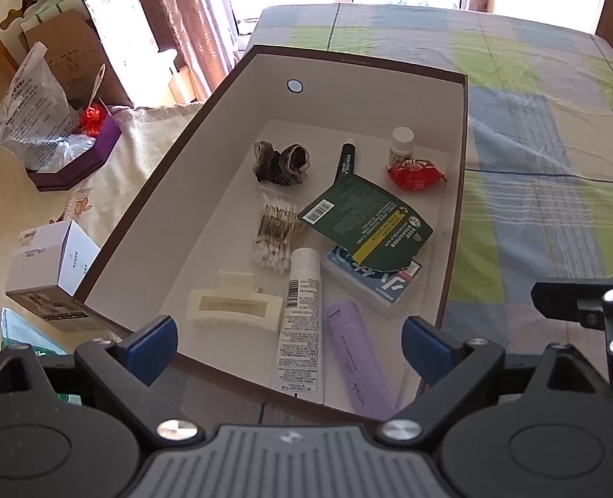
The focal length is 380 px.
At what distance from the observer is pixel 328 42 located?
0.60 m

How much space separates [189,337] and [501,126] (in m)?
0.48

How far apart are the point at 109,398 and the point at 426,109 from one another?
424 millimetres

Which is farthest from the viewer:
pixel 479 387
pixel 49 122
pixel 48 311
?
pixel 49 122

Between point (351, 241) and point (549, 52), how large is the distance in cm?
60.8

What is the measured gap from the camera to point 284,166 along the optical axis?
0.40m

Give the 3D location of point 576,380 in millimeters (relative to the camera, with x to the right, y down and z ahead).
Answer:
(66, 33, 72)

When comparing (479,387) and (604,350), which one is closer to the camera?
(479,387)

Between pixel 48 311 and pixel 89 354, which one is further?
pixel 48 311

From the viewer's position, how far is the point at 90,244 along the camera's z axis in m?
0.62

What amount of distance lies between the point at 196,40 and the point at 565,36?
146.2cm

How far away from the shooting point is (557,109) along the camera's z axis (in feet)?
1.58

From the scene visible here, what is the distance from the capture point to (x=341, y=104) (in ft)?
1.45

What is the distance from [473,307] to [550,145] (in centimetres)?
28.6

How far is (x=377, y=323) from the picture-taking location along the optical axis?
0.34m

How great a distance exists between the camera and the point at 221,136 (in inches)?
15.51

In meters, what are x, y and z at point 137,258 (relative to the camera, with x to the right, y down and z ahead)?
(-0.146, 0.009, 0.310)

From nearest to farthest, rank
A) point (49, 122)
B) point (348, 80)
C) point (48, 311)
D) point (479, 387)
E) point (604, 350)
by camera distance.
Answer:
point (479, 387)
point (604, 350)
point (348, 80)
point (48, 311)
point (49, 122)

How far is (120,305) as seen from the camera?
0.30 metres

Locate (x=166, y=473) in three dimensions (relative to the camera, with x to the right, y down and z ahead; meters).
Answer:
(-0.021, 0.035, 0.049)

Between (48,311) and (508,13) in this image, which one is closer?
(48,311)

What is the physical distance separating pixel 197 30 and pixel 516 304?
1.65 meters

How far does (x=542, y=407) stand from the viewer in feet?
0.20
